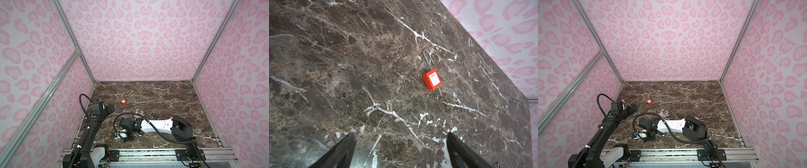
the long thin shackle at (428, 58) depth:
28.6 cm
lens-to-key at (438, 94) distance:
27.9 cm
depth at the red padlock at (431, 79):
25.1 cm
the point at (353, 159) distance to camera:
17.1 cm
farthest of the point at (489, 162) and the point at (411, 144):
The point at (489, 162)
